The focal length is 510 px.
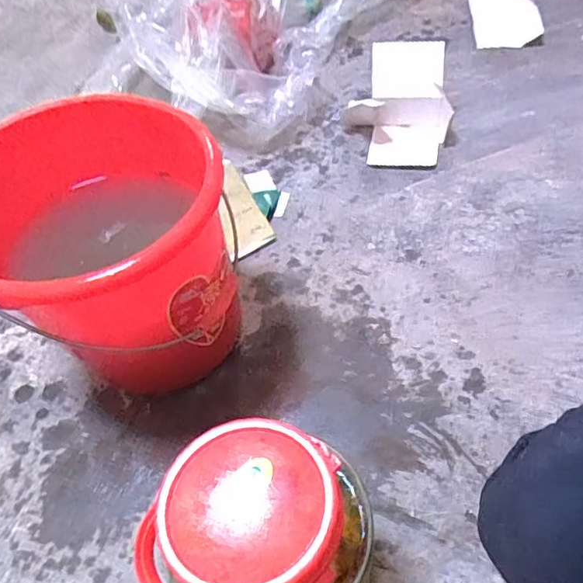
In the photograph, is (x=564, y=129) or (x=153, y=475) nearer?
(x=153, y=475)

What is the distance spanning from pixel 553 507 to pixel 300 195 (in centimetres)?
77.6

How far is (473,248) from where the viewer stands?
85.5 cm

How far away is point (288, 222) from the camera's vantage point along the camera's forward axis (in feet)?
3.102

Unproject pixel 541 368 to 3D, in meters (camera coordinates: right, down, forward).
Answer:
(0.364, 0.110, 0.694)

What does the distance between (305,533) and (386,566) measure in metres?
0.306

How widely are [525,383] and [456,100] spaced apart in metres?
0.714

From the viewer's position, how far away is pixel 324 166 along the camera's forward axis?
1034 millimetres

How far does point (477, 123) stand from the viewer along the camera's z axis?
1.073 metres

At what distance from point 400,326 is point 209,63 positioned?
679 millimetres

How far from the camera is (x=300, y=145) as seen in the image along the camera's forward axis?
1.091 m

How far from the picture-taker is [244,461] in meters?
0.351

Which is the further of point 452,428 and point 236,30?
point 236,30

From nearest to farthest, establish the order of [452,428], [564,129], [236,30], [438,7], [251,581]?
[251,581] → [452,428] → [564,129] → [236,30] → [438,7]

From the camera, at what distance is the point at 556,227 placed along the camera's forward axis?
85.5cm

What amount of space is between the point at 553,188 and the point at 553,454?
728 mm

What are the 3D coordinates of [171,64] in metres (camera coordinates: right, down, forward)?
(-0.211, -0.408, 1.049)

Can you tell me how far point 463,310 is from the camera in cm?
78.1

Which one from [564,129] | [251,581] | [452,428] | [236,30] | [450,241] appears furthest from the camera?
[236,30]

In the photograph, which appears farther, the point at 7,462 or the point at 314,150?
the point at 314,150

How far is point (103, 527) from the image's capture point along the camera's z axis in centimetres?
63.2

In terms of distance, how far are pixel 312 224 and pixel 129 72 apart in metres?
0.634

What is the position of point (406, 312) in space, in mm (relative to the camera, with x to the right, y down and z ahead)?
(182, 34, 786)
